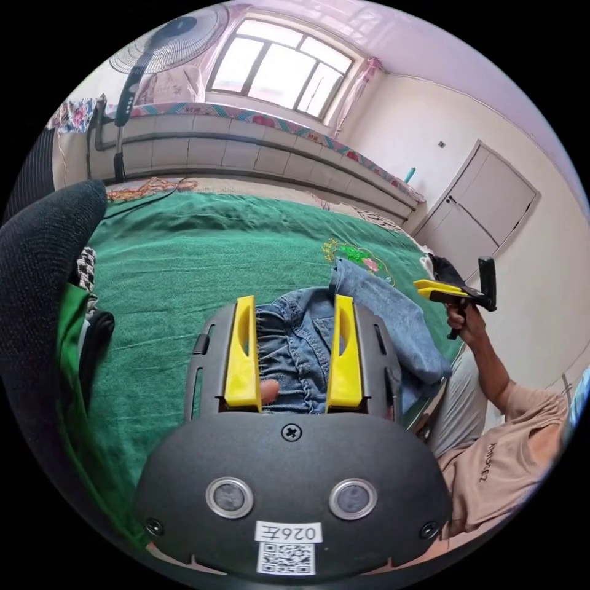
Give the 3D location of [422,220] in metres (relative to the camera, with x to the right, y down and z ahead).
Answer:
(2.551, -1.619, 2.723)

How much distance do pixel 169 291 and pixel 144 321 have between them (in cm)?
9.0

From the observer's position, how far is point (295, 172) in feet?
4.837

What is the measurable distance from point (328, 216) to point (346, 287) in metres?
0.587

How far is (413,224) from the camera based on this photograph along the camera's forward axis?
2.915 m

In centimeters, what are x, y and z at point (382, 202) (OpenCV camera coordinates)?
(138.6, -157.4, 232.0)

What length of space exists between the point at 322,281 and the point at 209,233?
39.7cm

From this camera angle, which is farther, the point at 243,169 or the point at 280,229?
the point at 243,169

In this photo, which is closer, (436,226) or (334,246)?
(334,246)

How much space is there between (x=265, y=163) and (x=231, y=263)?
1.431 meters

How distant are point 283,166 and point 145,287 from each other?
5.441ft

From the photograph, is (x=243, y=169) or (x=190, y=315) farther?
(x=243, y=169)

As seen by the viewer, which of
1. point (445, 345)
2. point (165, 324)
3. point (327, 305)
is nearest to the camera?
point (165, 324)

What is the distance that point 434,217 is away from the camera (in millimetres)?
2497

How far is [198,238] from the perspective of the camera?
0.458 meters

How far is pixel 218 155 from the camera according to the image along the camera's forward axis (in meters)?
1.044

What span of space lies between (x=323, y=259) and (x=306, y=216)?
0.281 metres

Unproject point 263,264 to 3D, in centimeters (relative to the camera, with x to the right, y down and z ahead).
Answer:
(-9.4, -10.2, 47.8)

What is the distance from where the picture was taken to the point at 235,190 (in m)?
0.726

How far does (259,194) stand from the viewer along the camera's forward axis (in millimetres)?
783

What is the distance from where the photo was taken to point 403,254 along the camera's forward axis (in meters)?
1.040

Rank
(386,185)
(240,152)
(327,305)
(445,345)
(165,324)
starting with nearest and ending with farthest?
(165,324)
(327,305)
(445,345)
(240,152)
(386,185)

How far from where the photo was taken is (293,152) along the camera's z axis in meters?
1.270
